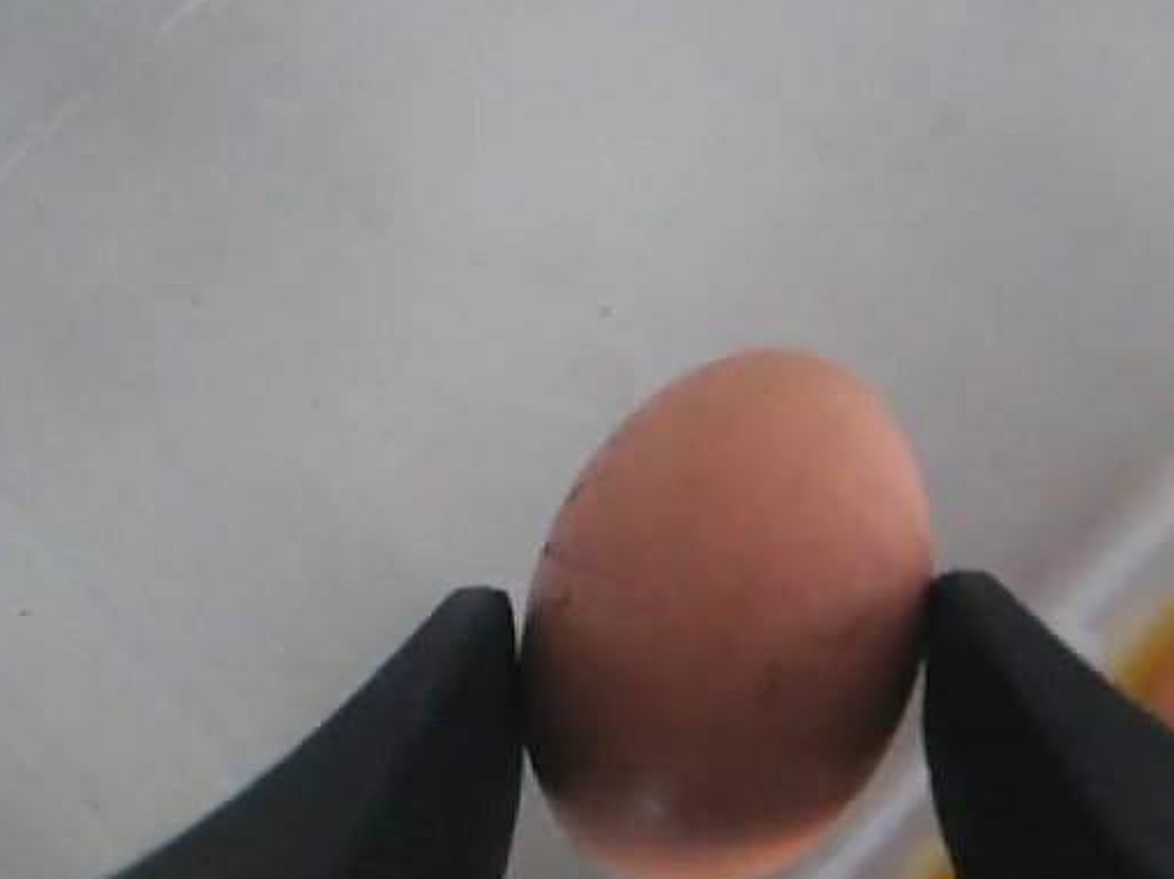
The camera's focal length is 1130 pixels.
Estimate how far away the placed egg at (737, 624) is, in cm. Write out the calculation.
True size ~ 3.7 cm
Opposite edges: (536, 584), (916, 660)
Size in pixels = sqrt((916 - 536)**2 + (660 - 584)**2) = 388 px
Depth = focal length * true size / size in pixels = 1130 * 3.7 / 388 = 10.8 cm
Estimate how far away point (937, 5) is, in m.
0.250
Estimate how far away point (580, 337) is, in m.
0.238
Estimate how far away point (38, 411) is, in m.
0.239
